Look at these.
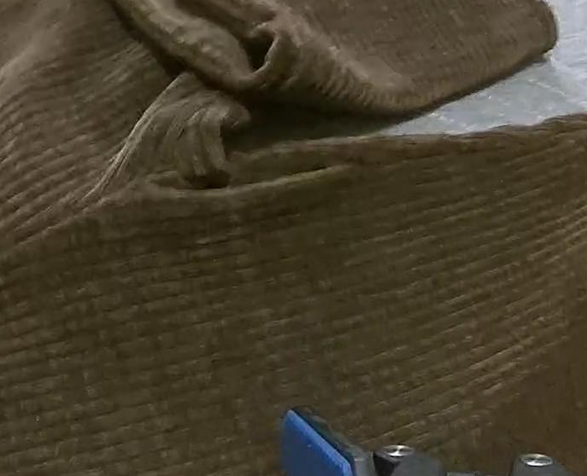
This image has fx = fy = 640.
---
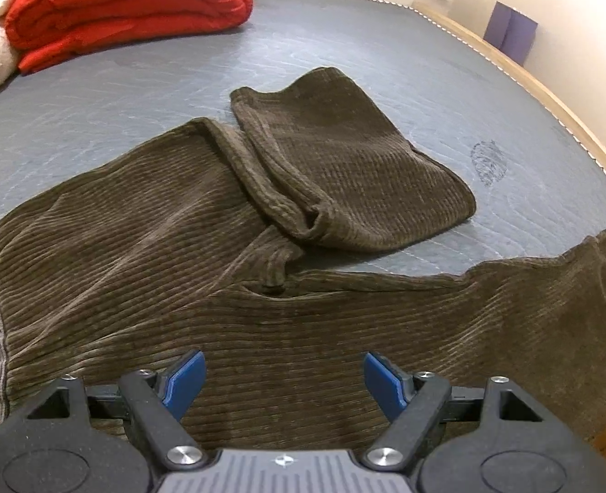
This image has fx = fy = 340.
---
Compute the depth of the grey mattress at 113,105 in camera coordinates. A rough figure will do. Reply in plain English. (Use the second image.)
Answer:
47 cm.
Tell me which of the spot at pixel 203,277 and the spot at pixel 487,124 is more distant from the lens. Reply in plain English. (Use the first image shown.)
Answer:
The spot at pixel 487,124, it's more distant.
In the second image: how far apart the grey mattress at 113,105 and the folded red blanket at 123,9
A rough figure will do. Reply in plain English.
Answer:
About 32 cm.
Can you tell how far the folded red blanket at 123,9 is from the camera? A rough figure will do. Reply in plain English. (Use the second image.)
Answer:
About 55 cm from the camera.
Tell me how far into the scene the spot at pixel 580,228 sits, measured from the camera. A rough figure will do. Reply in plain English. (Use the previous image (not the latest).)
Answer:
32 cm or so.
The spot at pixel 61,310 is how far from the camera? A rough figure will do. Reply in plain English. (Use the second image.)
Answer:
25 cm.
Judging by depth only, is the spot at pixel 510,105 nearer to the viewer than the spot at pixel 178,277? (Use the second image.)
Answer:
No.
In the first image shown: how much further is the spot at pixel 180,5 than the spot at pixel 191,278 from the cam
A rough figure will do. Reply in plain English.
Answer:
I'd say 7 cm.
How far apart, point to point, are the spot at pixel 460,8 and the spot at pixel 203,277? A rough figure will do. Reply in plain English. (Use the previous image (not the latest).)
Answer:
Estimated: 25 cm.
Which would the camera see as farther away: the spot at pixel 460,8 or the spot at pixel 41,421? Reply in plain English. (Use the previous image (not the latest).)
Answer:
The farther one is the spot at pixel 460,8.
